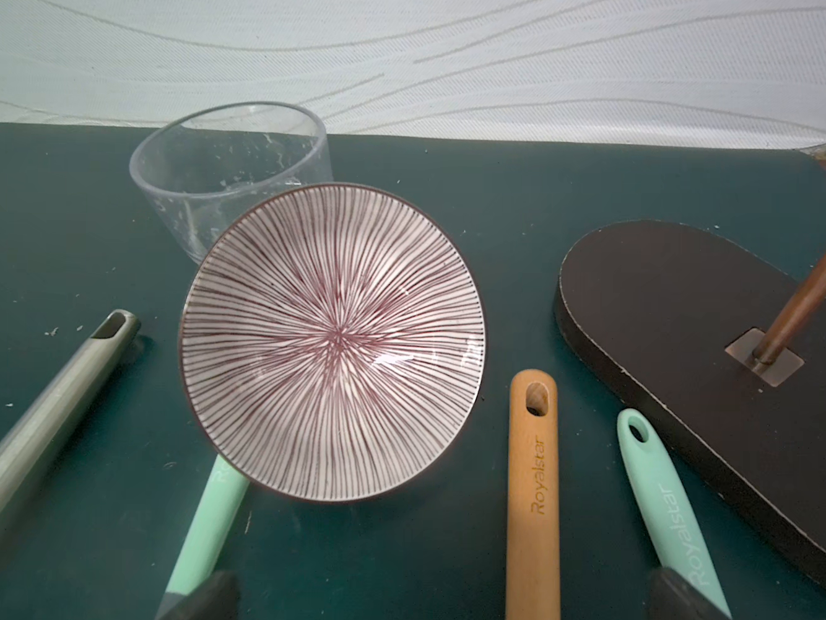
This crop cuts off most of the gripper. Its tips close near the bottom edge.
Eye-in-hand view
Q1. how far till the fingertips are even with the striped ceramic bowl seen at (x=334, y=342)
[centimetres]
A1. 10cm

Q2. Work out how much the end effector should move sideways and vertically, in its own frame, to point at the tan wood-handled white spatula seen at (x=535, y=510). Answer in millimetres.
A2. right 37mm, then down 35mm

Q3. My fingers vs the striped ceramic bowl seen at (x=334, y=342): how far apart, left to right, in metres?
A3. left 0.05m

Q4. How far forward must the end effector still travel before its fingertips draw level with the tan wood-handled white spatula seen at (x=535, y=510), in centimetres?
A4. 6cm

